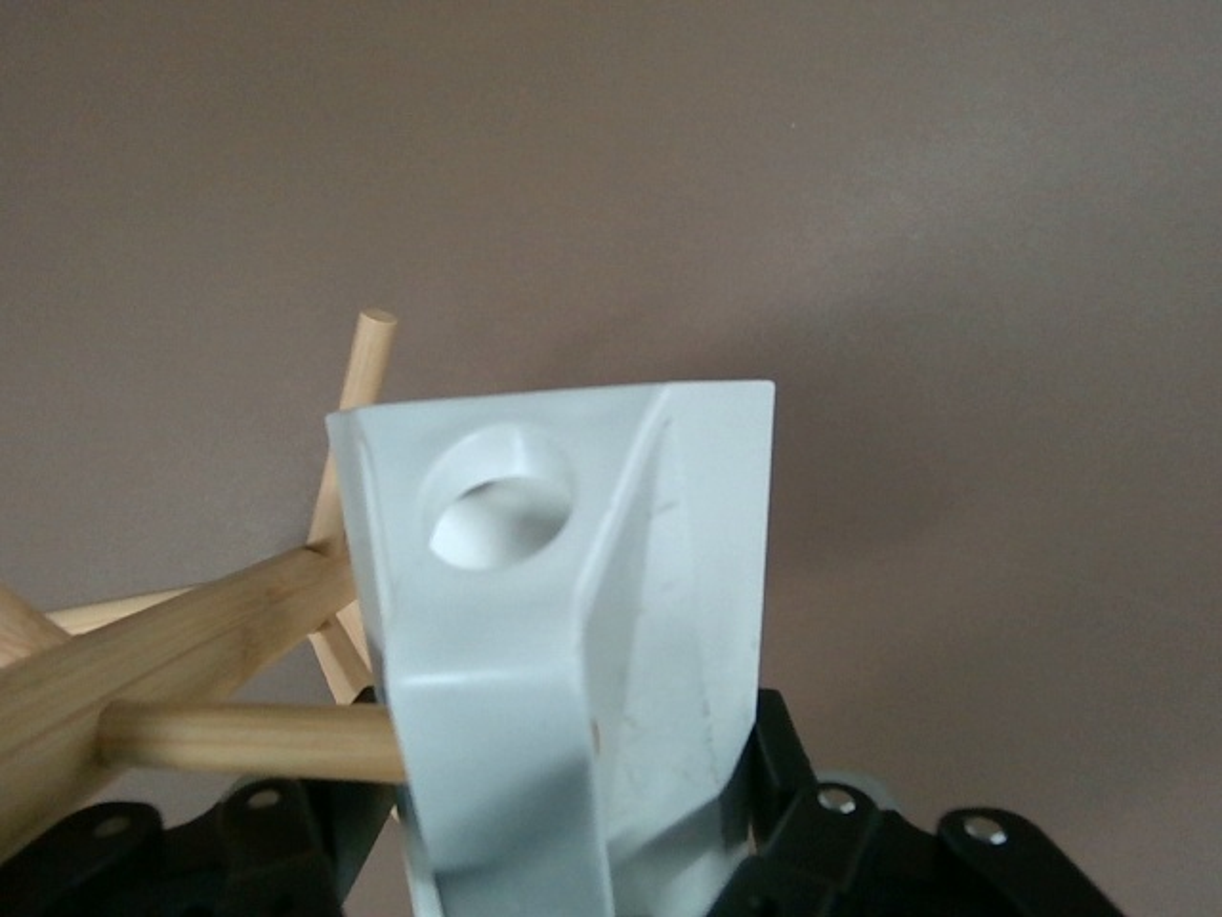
The longest measurement of the peg is around 4.5 cm.
